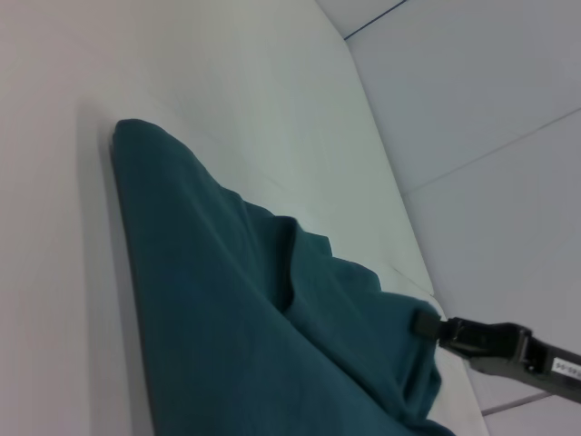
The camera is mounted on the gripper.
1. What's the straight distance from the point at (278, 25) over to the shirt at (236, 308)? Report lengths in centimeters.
~56.0 centimeters
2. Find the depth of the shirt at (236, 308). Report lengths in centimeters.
~27.5 centimeters
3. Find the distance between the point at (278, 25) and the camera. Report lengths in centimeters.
~74.5 centimeters
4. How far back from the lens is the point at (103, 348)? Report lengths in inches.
~9.8 inches
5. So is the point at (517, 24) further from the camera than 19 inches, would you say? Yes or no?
Yes
